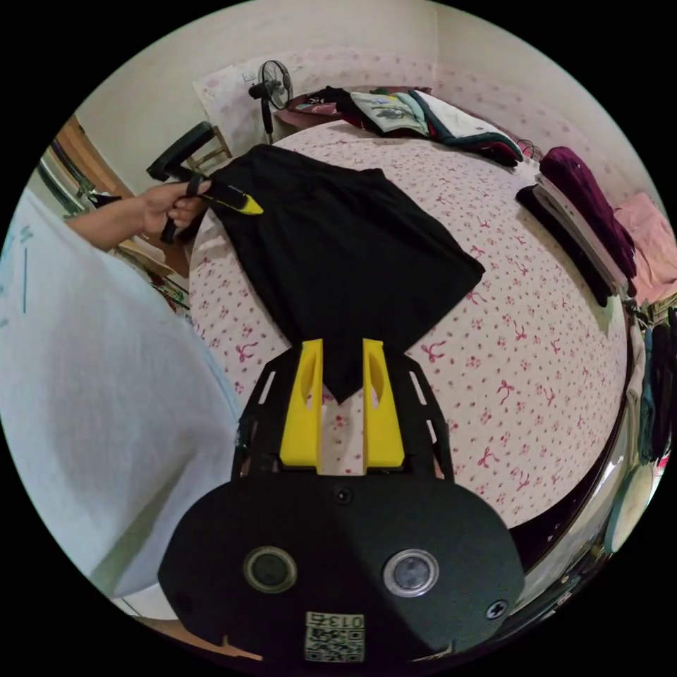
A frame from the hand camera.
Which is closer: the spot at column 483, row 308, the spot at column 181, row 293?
The spot at column 483, row 308
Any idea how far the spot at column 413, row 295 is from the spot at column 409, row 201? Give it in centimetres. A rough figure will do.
About 19 centimeters
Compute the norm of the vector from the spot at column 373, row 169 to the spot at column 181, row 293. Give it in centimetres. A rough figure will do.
About 94 centimeters
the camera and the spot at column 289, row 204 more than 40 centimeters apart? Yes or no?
No
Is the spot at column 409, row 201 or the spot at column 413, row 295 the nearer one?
The spot at column 413, row 295
